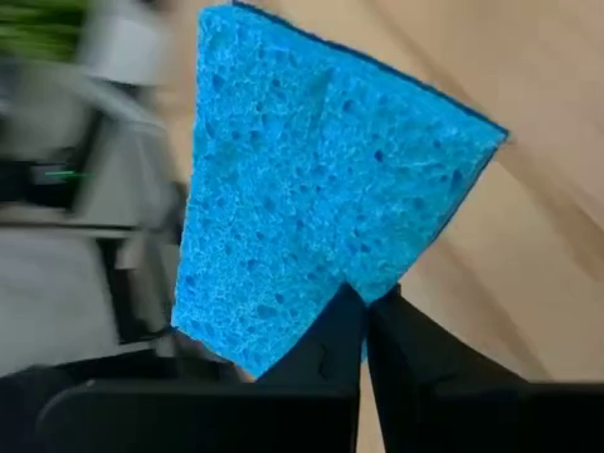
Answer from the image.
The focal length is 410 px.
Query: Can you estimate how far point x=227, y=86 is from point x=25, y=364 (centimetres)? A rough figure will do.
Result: 218cm
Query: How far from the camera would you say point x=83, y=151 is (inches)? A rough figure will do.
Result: 23in
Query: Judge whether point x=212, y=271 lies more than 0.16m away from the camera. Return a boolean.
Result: False
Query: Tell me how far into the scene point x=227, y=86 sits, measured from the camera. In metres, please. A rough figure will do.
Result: 0.09m
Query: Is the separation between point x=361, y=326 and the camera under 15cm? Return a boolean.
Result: True
